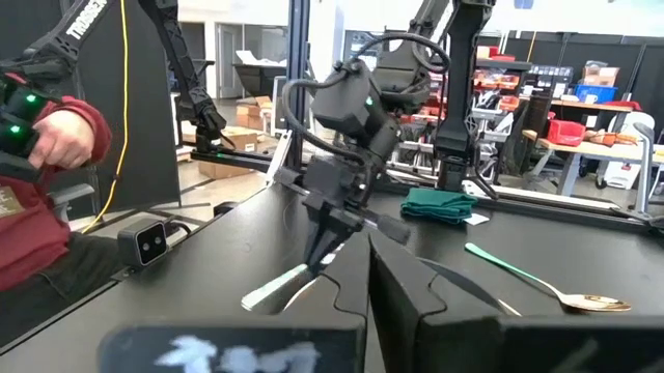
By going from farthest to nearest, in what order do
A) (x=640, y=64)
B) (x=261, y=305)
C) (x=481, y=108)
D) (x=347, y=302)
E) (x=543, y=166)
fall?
(x=640, y=64) → (x=543, y=166) → (x=481, y=108) → (x=261, y=305) → (x=347, y=302)

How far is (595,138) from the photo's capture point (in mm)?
2098

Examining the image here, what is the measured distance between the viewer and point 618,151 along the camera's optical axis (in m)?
1.962

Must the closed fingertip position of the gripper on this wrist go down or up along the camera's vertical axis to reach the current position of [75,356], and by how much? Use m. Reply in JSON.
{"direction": "down", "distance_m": 0.124}

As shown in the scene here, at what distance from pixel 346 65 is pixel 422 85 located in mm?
110

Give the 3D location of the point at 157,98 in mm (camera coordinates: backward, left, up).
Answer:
(-2284, 1219, 611)

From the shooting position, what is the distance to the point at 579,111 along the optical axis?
3.426 metres

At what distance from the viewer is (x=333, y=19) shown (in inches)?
177.07

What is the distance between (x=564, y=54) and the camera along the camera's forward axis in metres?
3.575

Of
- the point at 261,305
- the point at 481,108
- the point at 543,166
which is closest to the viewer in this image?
the point at 261,305

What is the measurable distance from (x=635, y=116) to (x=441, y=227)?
4.032 m

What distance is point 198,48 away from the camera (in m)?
4.770

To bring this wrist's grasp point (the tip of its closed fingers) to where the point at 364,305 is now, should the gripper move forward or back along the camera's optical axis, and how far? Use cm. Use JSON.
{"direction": "back", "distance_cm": 4.9}

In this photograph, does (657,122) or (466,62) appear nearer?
(466,62)

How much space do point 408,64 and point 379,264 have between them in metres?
0.390

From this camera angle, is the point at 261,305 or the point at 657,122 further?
the point at 657,122

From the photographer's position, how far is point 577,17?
354.1 cm

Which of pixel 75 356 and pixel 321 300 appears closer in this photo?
pixel 321 300

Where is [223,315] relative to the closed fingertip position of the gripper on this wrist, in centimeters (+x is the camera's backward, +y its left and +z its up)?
(-22.5, 12.1, -11.1)

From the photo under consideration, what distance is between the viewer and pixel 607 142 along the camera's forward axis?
6.799 ft

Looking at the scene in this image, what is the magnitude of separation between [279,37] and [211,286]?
486.6cm

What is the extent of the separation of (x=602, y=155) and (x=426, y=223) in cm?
191.7

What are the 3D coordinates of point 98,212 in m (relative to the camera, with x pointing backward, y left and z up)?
(-2.177, 1.557, -0.171)

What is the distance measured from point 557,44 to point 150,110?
4061 millimetres

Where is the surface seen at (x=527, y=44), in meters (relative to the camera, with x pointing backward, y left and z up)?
(-3.662, -2.161, 1.595)

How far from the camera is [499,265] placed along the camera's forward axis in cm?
46.7

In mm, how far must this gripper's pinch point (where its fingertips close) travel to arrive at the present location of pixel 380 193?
612
